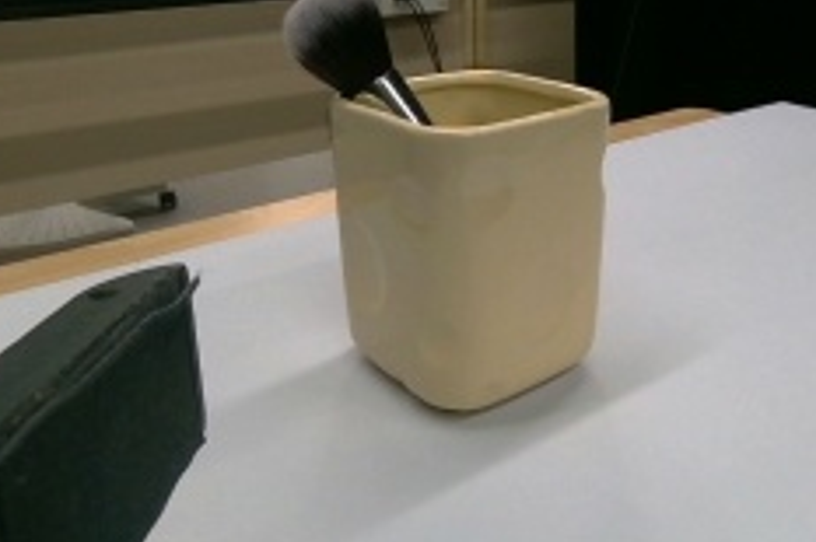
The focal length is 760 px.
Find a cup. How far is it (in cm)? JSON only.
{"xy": [467, 190], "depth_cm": 23.9}
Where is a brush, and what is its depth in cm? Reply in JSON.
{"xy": [334, 19], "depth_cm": 25.8}
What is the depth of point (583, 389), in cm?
29.7
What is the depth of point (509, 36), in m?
1.79
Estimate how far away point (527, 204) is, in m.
0.26
